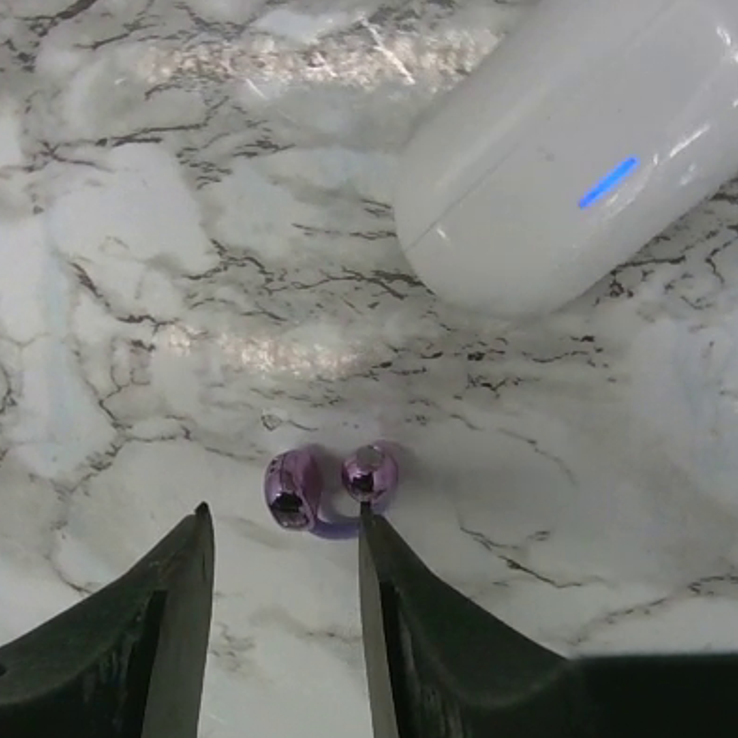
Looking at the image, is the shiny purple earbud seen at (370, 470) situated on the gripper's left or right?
right
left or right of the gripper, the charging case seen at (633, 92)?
right
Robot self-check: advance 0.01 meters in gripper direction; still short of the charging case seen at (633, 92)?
Yes.
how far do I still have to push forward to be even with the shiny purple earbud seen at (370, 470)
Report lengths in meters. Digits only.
0.019
